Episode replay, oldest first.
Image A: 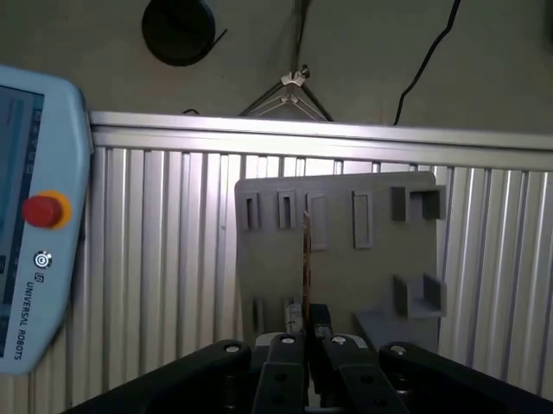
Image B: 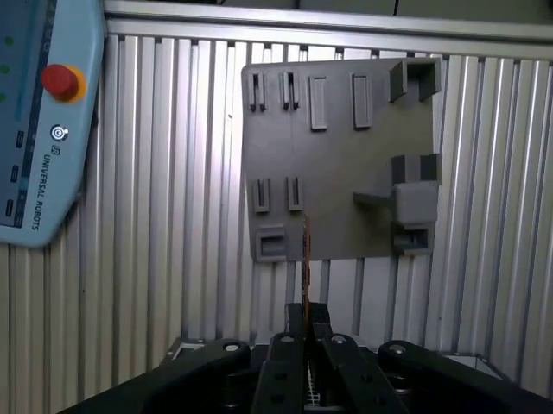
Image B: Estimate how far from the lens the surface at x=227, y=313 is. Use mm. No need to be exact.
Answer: 390 mm
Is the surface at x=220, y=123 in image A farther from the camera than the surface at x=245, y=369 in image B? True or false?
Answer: True
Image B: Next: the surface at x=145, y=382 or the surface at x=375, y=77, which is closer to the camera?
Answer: The surface at x=145, y=382
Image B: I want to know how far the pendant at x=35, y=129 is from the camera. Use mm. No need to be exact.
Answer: 342 mm
